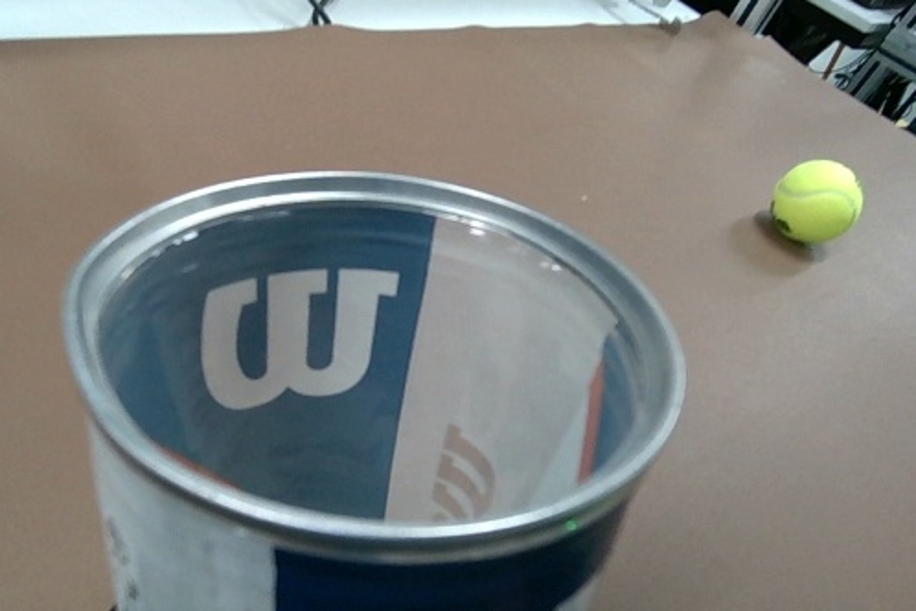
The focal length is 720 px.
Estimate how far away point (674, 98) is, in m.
0.754
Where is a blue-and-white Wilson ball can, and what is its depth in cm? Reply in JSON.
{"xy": [376, 448], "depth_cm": 16.6}
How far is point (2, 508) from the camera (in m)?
0.266
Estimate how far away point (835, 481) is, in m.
0.410
